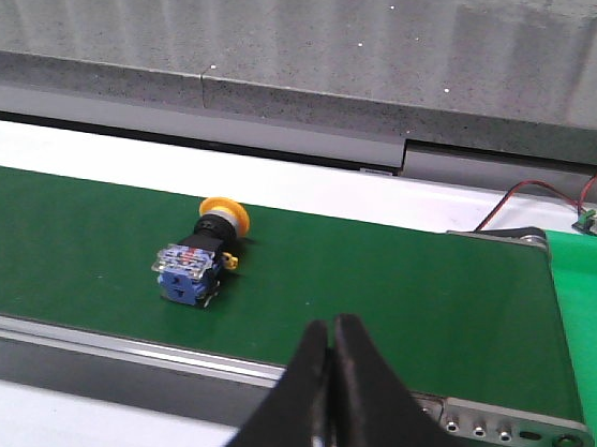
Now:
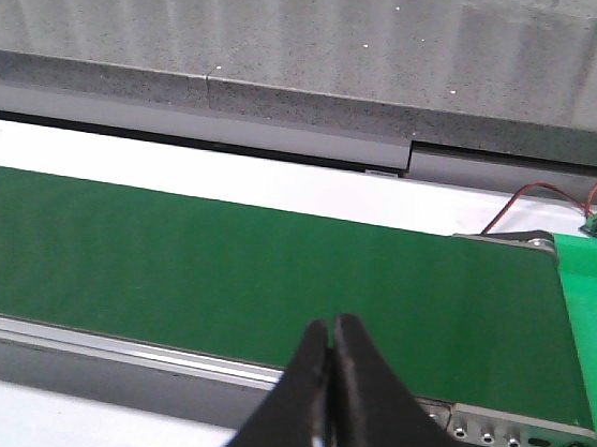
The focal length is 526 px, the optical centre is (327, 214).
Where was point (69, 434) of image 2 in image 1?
[64, 432]
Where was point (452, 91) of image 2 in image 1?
[446, 90]
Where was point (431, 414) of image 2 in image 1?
[423, 408]
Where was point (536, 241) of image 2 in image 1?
[528, 238]
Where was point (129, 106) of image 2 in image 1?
[123, 105]
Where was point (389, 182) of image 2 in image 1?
[384, 181]
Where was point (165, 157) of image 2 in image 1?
[160, 156]
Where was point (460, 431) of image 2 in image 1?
[452, 425]
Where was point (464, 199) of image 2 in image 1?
[458, 197]
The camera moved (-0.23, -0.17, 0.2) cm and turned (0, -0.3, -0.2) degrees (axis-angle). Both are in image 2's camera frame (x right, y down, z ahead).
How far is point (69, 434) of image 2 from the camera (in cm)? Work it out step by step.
In image 1: (64, 432)
Lens distortion: small
Without the rotation = (64, 432) rotated by (0, 0.3, 0.2) degrees = (67, 431)
Parallax in y = 431 - 434 = -3 px, too small to triangulate
Estimated depth ≈ 34.4 cm
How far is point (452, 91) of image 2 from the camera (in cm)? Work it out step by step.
In image 1: (446, 90)
Lens distortion: small
Without the rotation = (446, 90) rotated by (0, 0.3, 0.2) degrees = (449, 90)
Parallax in x = 449 - 452 = -3 px, too small to triangulate
Estimated depth ≈ 57.8 cm
